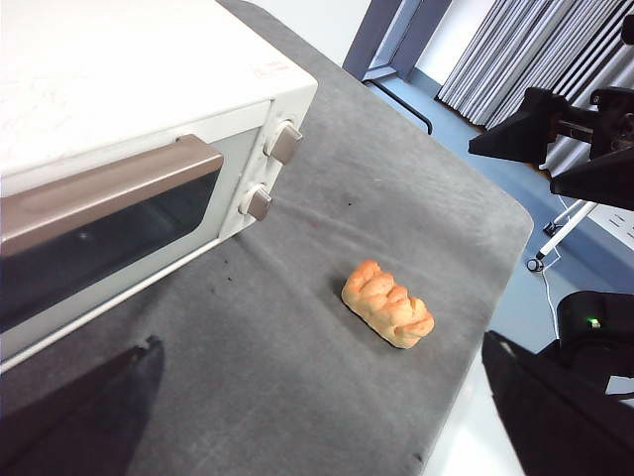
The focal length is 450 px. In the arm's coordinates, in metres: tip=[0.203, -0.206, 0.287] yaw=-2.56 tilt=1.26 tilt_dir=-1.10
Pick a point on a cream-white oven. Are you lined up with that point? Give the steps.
Cream-white oven: pixel (153, 116)
Going straight down, the gripper lands: below the image
Error right in the image ≈ -0.090 m
Error up in the image ≈ 0.166 m
Image right, in the arm's axes = (cos(yaw), sin(yaw)) = (cos(-2.56), sin(-2.56)) = (-0.836, -0.549)
Image up, in the arm's axes = (-sin(yaw), cos(yaw)) = (0.549, -0.836)
Move = error right · image right + error up · image up = -0.090 · (-0.836, -0.549) + 0.166 · (0.549, -0.836) = (0.166, -0.089) m
New position = tip + move = (0.203, -0.206) + (0.166, -0.089) = (0.369, -0.295) m
Distance to move = √(0.166² + (-0.089)²) = 0.188 m
Lined up (within 0.02 m)? 0.188 ≥ 0.02, so no
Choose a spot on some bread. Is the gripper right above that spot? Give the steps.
Bread: pixel (399, 316)
Going straight down, the gripper lands: below the image
Error right in the image ≈ 0.164 m
Error up in the image ≈ 0.239 m
Image right, in the arm's axes = (cos(yaw), sin(yaw)) = (cos(-2.56), sin(-2.56)) = (-0.836, -0.549)
Image up, in the arm's axes = (-sin(yaw), cos(yaw)) = (0.549, -0.836)
Move = error right · image right + error up · image up = 0.164 · (-0.836, -0.549) + 0.239 · (0.549, -0.836) = (-0.006, -0.290) m
New position = tip + move = (0.203, -0.206) + (-0.006, -0.290) = (0.197, -0.496) m
Distance to move = √((-0.006)² + (-0.290)²) = 0.290 m
Lined up (within 0.02 m)? 0.290 ≥ 0.02, so no
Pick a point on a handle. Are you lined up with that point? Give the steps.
Handle: pixel (41, 213)
Going straight down, the gripper lands: below the image
Error right in the image ≈ -0.112 m
Error up in the image ≈ 0.083 m
Image right, in the arm's axes = (cos(yaw), sin(yaw)) = (cos(-2.56), sin(-2.56)) = (-0.836, -0.549)
Image up, in the arm's axes = (-sin(yaw), cos(yaw)) = (0.549, -0.836)
Move = error right · image right + error up · image up = -0.112 · (-0.836, -0.549) + 0.083 · (0.549, -0.836) = (0.139, -0.008) m
New position = tip + move = (0.203, -0.206) + (0.139, -0.008) = (0.342, -0.214) m
Distance to move = √(0.139² + (-0.008)²) = 0.139 m
Lined up (within 0.02 m)? 0.139 ≥ 0.02, so no
